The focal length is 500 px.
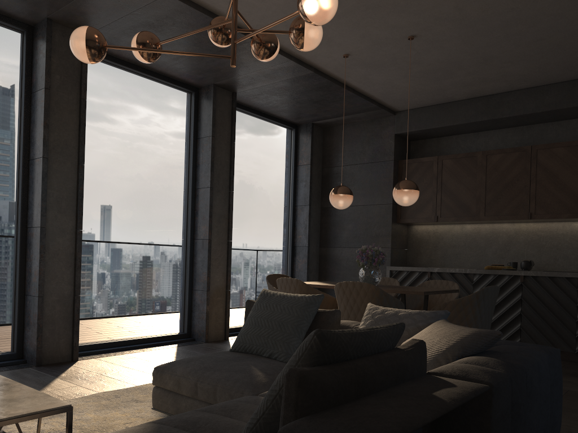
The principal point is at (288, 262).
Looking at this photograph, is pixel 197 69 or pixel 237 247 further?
pixel 237 247

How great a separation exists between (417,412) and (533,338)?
4852 mm

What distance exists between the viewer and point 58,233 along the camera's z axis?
444 cm

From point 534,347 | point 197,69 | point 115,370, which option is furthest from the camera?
point 197,69

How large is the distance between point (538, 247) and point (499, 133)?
154 centimetres

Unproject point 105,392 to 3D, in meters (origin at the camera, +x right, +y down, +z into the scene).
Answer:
(-1.27, 0.91, 3.46)

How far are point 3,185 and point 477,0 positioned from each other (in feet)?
13.8

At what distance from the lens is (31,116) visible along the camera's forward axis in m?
4.43

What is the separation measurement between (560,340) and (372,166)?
3.24 meters

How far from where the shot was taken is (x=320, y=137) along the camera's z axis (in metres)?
7.47

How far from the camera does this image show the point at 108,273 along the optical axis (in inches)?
202

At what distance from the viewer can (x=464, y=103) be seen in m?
6.18

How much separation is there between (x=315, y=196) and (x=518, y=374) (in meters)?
5.64

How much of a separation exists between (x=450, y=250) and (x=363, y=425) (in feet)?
19.4

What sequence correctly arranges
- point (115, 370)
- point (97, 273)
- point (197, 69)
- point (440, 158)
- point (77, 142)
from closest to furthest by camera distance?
point (115, 370) → point (77, 142) → point (97, 273) → point (197, 69) → point (440, 158)

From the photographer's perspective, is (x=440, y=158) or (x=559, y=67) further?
(x=440, y=158)

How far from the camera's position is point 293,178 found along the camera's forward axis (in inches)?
290

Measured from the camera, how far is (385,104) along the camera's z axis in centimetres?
647

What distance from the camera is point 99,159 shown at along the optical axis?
5.01 m

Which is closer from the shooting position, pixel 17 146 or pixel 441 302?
pixel 17 146

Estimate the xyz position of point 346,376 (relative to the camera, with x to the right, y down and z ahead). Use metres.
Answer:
(0.16, 0.33, 1.42)

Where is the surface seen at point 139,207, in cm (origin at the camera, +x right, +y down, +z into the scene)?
(-162, -59, 538)

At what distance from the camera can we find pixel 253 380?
258cm
